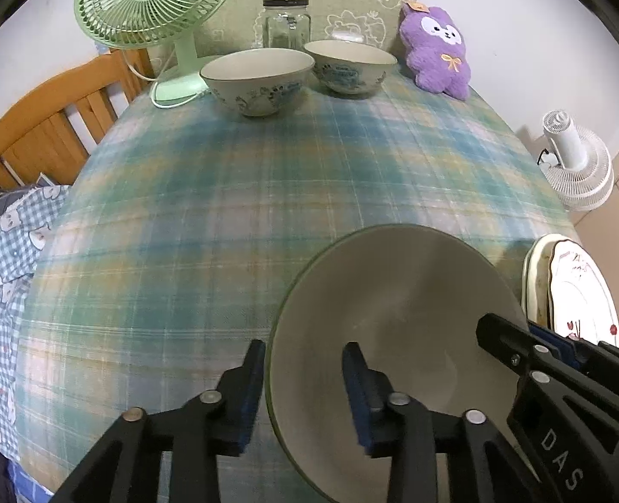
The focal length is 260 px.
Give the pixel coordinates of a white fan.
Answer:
[578,164]

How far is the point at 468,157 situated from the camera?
0.276m

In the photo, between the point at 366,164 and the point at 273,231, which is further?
the point at 366,164

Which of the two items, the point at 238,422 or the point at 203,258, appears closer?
the point at 238,422

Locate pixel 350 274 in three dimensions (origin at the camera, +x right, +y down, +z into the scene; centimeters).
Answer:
(1.7, 1.0, 11.1)

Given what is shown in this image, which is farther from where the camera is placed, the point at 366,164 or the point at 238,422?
the point at 366,164

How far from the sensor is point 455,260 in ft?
0.379

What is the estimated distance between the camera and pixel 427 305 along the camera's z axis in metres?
0.128

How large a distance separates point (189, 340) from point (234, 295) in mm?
43

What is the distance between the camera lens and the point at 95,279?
0.553ft

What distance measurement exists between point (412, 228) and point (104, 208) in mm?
275

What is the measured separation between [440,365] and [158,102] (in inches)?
19.05

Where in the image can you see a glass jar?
(286, 23)

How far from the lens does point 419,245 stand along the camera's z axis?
0.384ft

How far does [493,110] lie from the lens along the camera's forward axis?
395mm

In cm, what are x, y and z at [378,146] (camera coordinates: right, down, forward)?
(7.4, -11.5, 26.4)

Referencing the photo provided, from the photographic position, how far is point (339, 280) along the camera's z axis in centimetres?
10.8

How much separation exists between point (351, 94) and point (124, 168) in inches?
12.42

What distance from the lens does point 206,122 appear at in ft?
0.920

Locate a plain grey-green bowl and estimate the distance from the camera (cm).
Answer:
(398, 323), 13.1 cm

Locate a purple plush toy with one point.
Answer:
(437, 48)

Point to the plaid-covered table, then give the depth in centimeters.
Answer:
(256,186), 22.2 centimeters

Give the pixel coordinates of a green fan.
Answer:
(149, 26)
